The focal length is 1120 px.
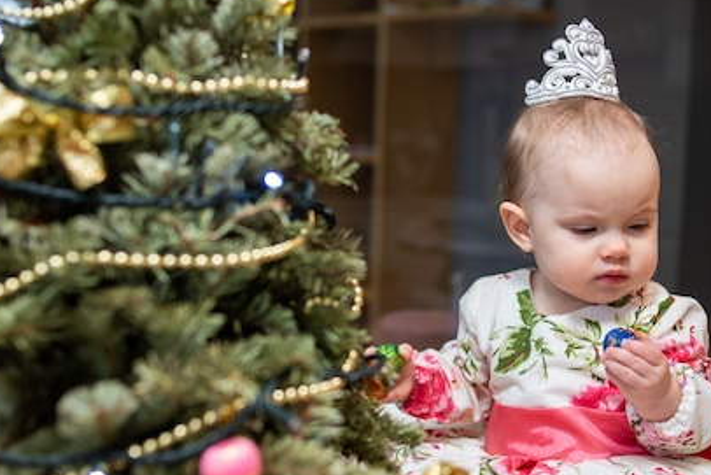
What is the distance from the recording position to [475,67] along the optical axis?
330cm

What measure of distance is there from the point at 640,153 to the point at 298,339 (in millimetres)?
523

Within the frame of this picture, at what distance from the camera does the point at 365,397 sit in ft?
3.17

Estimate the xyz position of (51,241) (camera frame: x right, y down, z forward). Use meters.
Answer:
(-0.20, 0.00, 0.72)

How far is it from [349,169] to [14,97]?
286mm

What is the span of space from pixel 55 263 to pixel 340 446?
329mm

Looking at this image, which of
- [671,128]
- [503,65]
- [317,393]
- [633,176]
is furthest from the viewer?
[503,65]

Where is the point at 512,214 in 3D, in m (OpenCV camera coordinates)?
(0.17, -0.03, 1.25)

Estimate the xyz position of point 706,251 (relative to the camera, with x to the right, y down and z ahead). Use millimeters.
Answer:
(897, 36, 2871)

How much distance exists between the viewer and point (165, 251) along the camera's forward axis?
0.75 metres

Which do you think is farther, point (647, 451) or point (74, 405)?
point (647, 451)

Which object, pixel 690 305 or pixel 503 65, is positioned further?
pixel 503 65

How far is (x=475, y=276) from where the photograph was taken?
3.11m

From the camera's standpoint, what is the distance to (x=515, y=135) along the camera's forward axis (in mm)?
1246

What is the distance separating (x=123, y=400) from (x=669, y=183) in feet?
7.13

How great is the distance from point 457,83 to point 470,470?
2277mm

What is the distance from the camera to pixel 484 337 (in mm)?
1260

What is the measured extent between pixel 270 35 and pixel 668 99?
2258mm

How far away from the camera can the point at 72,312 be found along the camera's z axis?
2.44 feet

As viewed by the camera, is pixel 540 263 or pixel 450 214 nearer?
pixel 540 263

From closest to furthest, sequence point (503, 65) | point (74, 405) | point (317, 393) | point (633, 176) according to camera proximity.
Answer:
point (74, 405)
point (317, 393)
point (633, 176)
point (503, 65)

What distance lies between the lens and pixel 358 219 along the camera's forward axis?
10.2 feet

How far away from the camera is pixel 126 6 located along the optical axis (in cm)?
81
